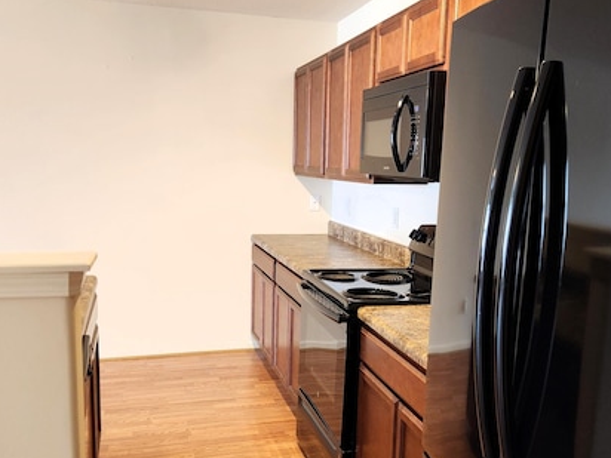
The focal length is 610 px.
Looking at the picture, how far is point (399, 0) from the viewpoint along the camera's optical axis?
3.59 m

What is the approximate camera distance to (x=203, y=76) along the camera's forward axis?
14.6ft

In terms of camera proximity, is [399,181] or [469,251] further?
[399,181]

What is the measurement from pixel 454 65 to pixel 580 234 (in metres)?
0.61

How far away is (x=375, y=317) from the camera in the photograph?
2139 mm

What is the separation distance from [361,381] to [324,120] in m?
2.03

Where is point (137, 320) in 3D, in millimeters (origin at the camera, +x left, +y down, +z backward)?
(1232, 678, -4497)

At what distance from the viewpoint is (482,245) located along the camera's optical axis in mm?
1037

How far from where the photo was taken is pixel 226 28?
14.6 ft

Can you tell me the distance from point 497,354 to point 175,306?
3816 mm

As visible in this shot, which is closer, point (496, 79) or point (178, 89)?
point (496, 79)

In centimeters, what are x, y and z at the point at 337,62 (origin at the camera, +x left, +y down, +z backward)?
(-19, -96, -367)

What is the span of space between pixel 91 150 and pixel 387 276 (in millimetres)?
2387

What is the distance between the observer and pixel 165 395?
3.82 meters

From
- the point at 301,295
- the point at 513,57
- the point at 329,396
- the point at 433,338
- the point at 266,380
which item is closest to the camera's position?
the point at 513,57

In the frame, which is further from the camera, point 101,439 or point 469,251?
point 101,439

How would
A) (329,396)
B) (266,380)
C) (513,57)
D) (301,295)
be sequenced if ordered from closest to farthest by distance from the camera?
(513,57) → (329,396) → (301,295) → (266,380)

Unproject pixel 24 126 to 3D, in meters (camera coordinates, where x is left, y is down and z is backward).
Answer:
(1.84, -0.66, -4.16)

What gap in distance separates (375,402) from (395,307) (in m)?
0.36

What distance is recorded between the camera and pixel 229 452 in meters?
3.03

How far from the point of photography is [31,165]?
165 inches

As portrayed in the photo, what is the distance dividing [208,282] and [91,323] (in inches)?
87.3

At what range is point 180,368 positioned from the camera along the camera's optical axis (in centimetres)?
432
